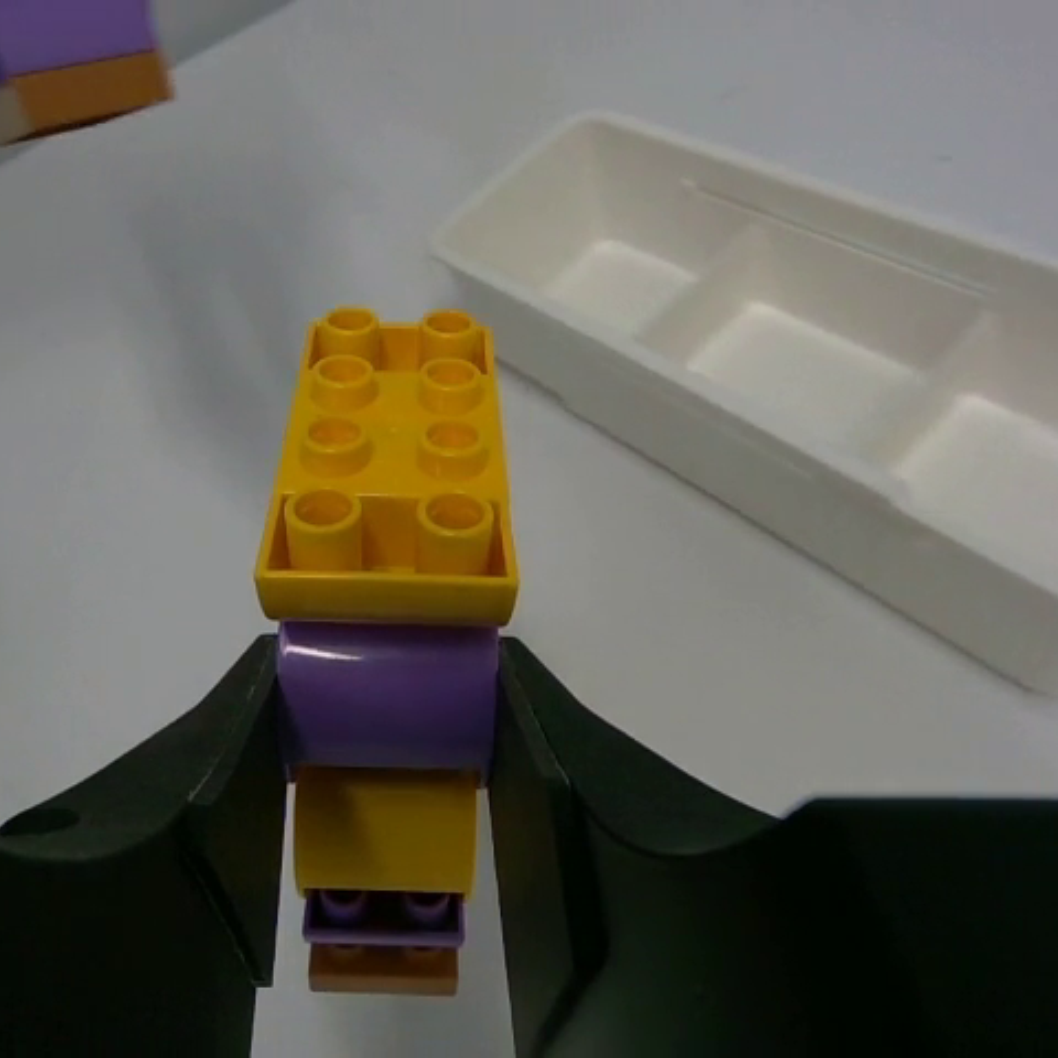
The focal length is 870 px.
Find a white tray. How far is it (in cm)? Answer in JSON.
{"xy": [869, 375], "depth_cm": 31.7}
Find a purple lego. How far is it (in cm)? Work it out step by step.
Pixel: (380, 695)
Edge pixels: (284, 697), (495, 704)
Span in the image = sqrt((495 - 284)^2 + (704 - 697)^2) = 211 px
Actual span ≈ 2.9 cm
Distance from the camera = focal length * actual span / span in the image = 870 * 2.9 / 211 = 12.0 cm
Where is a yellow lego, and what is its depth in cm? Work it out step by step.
Pixel: (391, 501)
Edge pixels: (282, 462), (506, 469)
Span in the image = sqrt((506 - 282)^2 + (469 - 462)^2) = 224 px
Actual span ≈ 3.0 cm
Distance from the camera = focal length * actual span / span in the image = 870 * 3.0 / 224 = 11.7 cm
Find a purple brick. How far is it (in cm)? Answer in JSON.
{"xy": [27, 34], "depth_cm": 16.6}
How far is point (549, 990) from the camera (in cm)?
8.7
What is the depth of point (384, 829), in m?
0.137
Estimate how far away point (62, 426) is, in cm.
44.1
